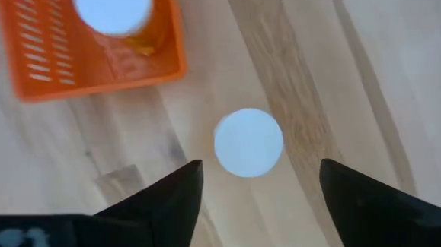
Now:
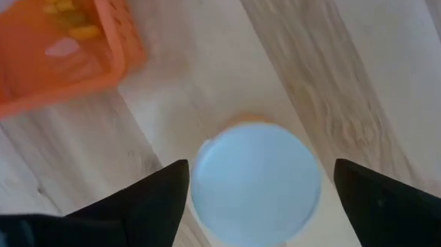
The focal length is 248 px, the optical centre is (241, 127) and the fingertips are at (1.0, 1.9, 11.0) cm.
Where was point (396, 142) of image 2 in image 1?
[334, 142]
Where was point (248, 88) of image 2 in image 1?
[244, 98]
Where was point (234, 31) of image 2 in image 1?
[239, 60]
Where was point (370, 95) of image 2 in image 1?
[320, 110]
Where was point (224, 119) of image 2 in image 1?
[227, 117]
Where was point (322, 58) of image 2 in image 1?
[291, 82]
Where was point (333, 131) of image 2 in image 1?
[296, 132]
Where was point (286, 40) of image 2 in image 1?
[271, 70]
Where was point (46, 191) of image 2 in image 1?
[91, 155]
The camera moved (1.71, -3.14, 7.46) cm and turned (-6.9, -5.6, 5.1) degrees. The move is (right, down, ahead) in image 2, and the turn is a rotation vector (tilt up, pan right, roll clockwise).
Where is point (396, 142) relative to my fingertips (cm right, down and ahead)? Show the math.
Same point in image 1: (334, 142)
Lens distortion: small
Without the rotation = (334, 142) rotated by (6.9, 5.6, -5.1) degrees = (363, 102)
Shift in y = 102 - 142 = -40 px
Pixels from centre = 102 - 127 = -25 px
Depth = (focal length * move down - pixels from centre * move ahead) / shift = (248 * (-3.14) - (-25) * 7.46) / (-40) = (-778.72 - (-186.5)) / (-40) = -592.22 / (-40) = 14.8 cm
Right of the camera = (x - centre x) * depth / focal length = (396 - 241) * 14.8 / 248 = 9.2 cm
Down from the camera = (y - centre y) * depth / focal length = (142 - 127) * 14.8 / 248 = 0.9 cm
Offset = (right, down, depth) - fingertips = (9.2, 0.9, 14.8) - (1.0, 1.9, 11.0) = (8.2, -1.0, 3.8) cm
Between the fingers? no
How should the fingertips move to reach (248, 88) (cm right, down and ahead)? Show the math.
Same point in image 1: (244, 98)
Lens distortion: small
Without the rotation = (244, 98) rotated by (6.9, 5.6, -5.1) degrees = (265, 66)
Shift in y = 66 - 88 = -22 px
Pixels from centre = 66 - 127 = -61 px
Depth = (focal length * move down - pixels from centre * move ahead) / shift = (248 * (-3.14) - (-61) * 7.46) / (-22) = (-778.72 - (-455.06)) / (-22) = -323.66 / (-22) = 14.7 cm
Right of the camera = (x - centre x) * depth / focal length = (248 - 241) * 14.7 / 248 = 0.4 cm
Down from the camera = (y - centre y) * depth / focal length = (88 - 127) * 14.7 / 248 = -2.3 cm
Offset = (right, down, depth) - fingertips = (0.4, -2.3, 14.7) - (1.0, 1.9, 11.0) = (-0.6, -4.2, 3.7) cm
Between the fingers? no
